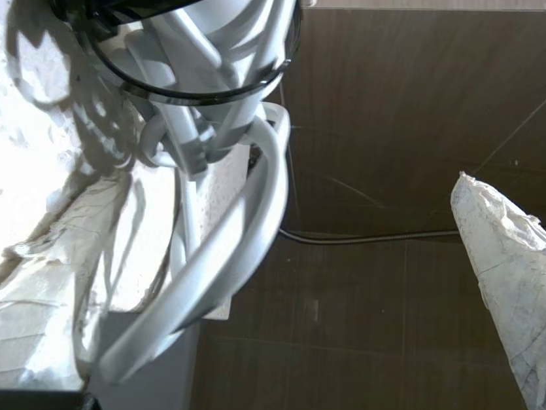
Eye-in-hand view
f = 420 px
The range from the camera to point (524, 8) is 35.6 cm.
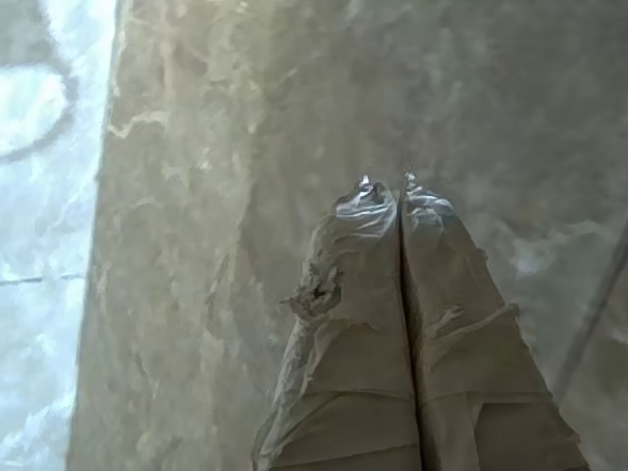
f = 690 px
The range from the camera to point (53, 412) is 66.3 cm.
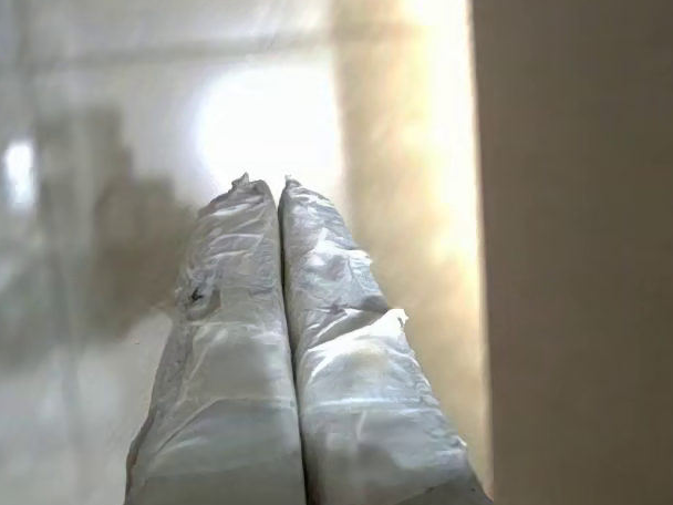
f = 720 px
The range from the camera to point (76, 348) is 77.0 cm.
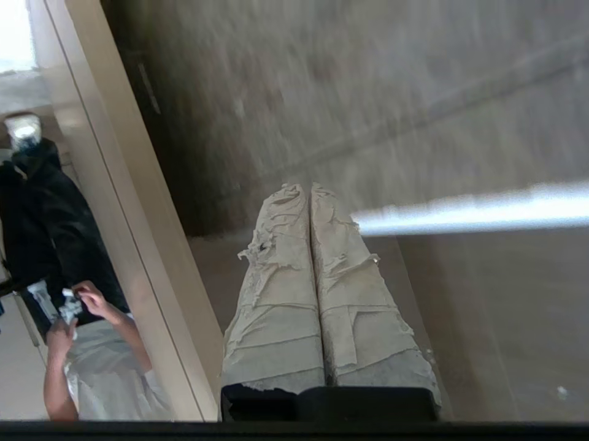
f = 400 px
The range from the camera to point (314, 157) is 34.9 cm.
